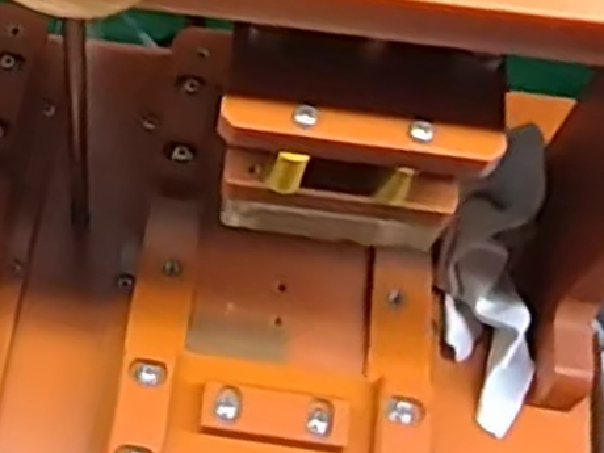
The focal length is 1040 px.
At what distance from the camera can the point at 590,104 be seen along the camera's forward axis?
0.47 m

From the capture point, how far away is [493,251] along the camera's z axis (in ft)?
1.50

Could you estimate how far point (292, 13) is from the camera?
9.70 inches

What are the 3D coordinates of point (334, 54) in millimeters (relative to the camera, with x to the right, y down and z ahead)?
(8, -47, 293)

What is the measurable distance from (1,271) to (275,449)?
13.8 cm

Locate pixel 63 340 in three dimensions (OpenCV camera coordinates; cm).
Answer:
(-10.8, 5.2, 46.4)

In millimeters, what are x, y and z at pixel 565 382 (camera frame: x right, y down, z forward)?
(103, 63, 445)

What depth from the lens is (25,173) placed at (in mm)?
454

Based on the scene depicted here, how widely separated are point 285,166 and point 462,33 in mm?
64

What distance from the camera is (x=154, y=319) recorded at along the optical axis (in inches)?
16.20

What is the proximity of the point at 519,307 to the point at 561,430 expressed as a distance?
53 mm

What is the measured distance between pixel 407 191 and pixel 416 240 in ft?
0.09

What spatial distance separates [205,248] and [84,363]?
8.0 cm

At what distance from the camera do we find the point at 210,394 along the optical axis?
39.5 cm

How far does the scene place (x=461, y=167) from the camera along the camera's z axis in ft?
0.95

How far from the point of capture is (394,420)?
0.41 m

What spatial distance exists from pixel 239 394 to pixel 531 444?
0.425 ft

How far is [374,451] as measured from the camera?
0.40 meters
